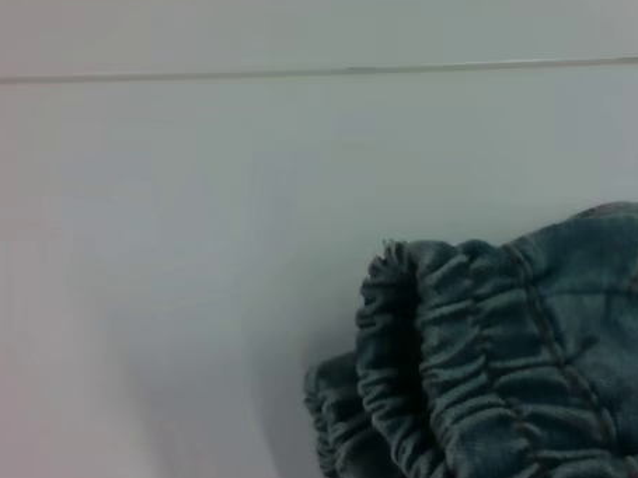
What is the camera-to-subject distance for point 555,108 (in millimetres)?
377

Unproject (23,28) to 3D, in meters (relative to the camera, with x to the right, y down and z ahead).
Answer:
(-0.115, -0.082, 0.334)

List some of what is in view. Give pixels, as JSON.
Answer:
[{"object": "ruffled waist", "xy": [471, 374]}]

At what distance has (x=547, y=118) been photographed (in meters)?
0.37

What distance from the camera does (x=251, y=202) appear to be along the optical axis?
314 millimetres

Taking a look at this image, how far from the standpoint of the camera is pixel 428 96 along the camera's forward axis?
14.36 inches

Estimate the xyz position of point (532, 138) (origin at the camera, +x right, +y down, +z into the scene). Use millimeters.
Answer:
(91, -43, 363)

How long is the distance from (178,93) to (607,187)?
18.0cm

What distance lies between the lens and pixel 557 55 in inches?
15.76

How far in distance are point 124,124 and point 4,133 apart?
0.138ft

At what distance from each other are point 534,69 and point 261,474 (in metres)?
0.23

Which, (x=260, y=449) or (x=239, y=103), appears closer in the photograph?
(x=260, y=449)

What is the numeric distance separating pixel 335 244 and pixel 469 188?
0.06 metres

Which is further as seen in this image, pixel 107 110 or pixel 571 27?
pixel 571 27

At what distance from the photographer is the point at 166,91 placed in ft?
1.10

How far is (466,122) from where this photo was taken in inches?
14.18

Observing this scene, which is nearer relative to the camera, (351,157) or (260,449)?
(260,449)

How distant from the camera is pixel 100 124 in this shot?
320mm
